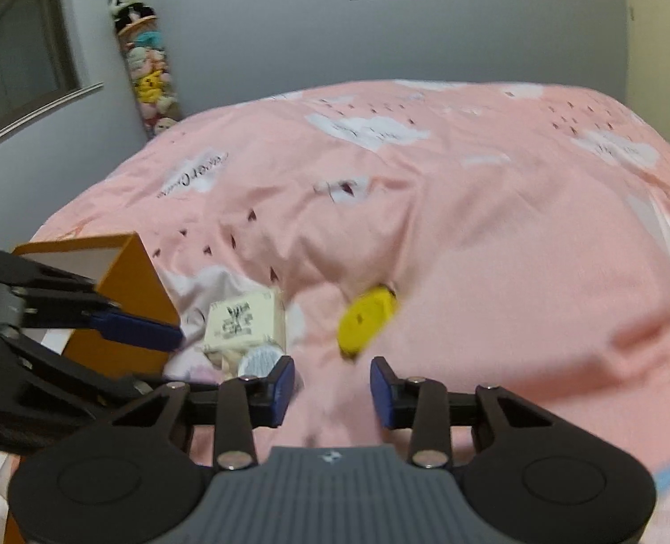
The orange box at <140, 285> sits 24.2 centimetres from the camera.
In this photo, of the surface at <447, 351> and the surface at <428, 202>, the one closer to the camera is the surface at <447, 351>.
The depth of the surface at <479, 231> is 20.5 centimetres.
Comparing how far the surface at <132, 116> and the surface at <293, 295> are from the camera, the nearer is the surface at <293, 295>.
